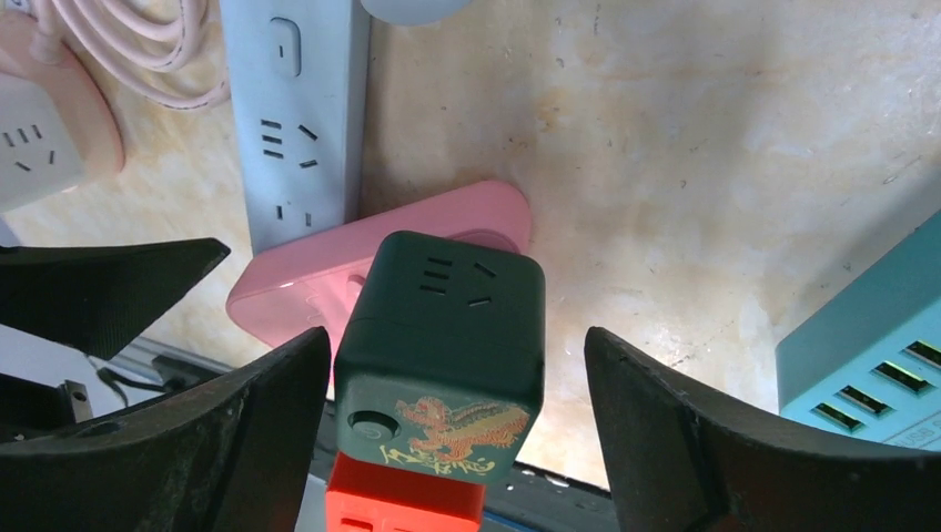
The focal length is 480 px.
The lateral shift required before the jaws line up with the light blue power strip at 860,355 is 0.11m to the right.
